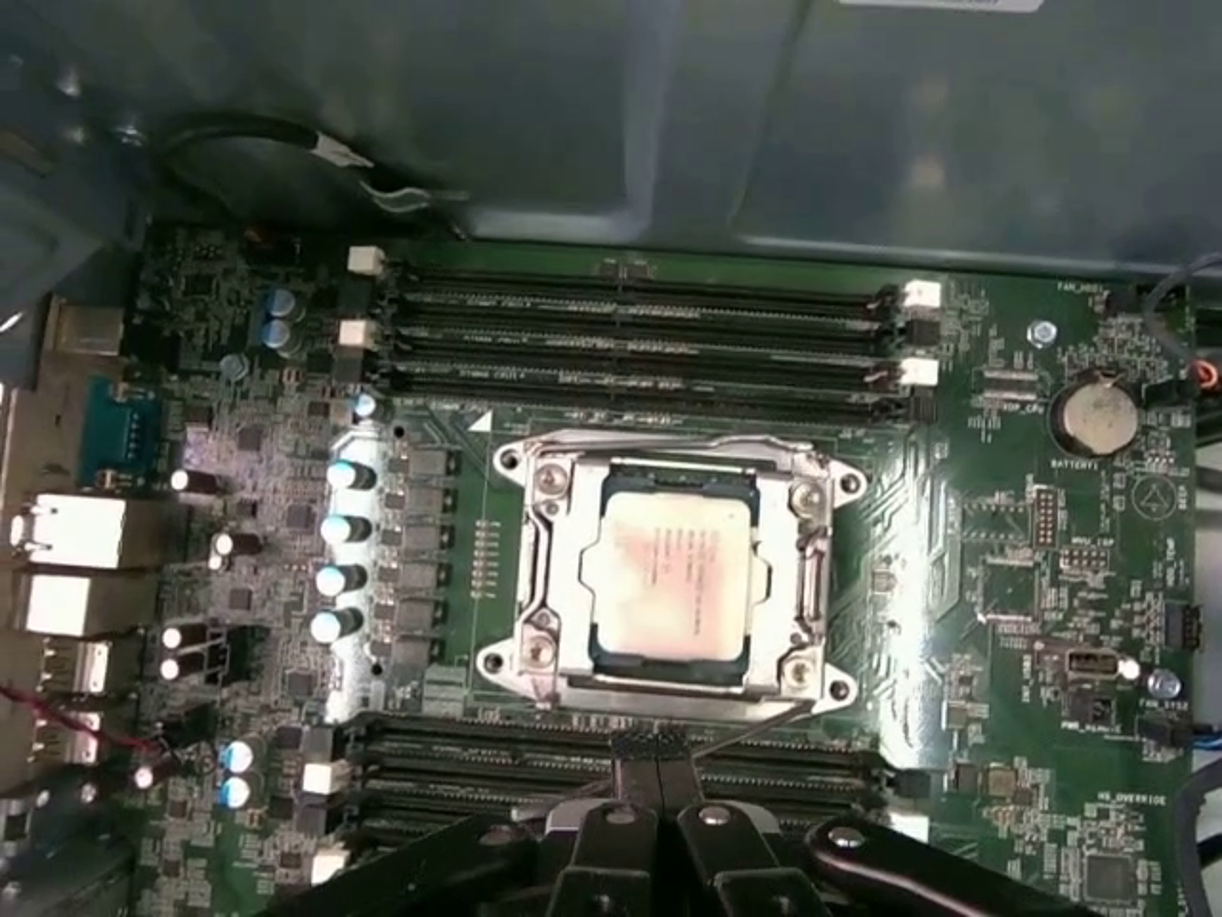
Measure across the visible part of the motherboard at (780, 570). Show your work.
Actual span ≈ 28.6 cm
Opposite edges: (161, 572), (1190, 570)
Span in pixels = √((1190 - 161)² + (572 - 570)²) = 1029 px
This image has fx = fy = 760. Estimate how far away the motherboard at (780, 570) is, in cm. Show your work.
Distance = focal length × actual span / span in pixels = 760 × 28.6 / 1029 = 21.1 cm
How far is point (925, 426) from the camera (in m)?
0.21
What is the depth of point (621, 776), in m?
0.13
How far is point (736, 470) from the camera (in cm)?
20.5
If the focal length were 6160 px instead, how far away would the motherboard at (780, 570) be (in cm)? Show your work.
Distance = focal length × actual span / span in pixels = 6160 × 28.6 / 1029 = 171.2 cm
